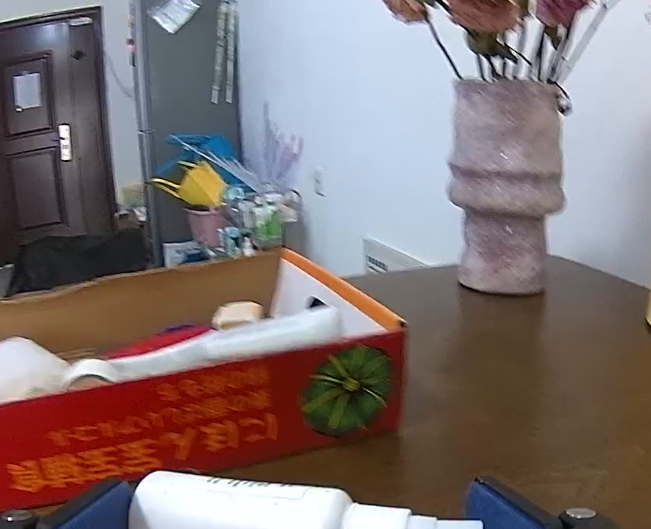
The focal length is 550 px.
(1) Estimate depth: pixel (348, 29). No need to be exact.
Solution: 1.57 m
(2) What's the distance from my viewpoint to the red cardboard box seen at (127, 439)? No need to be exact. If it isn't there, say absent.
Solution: 0.27 m
